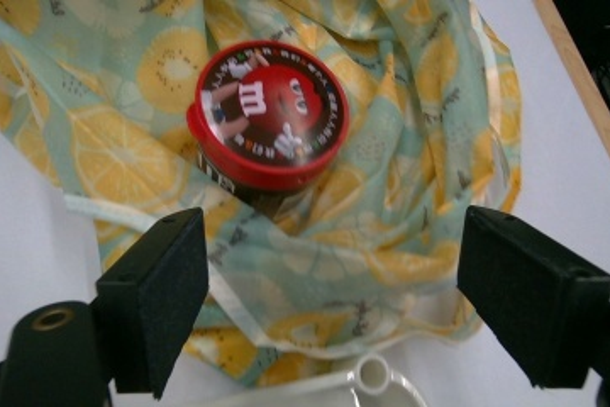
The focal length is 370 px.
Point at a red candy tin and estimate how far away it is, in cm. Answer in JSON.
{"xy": [266, 114], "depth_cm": 14.5}
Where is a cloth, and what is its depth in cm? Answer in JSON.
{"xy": [334, 275], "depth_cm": 14.5}
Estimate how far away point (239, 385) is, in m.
0.179
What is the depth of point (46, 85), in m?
0.142
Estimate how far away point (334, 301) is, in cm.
15.3
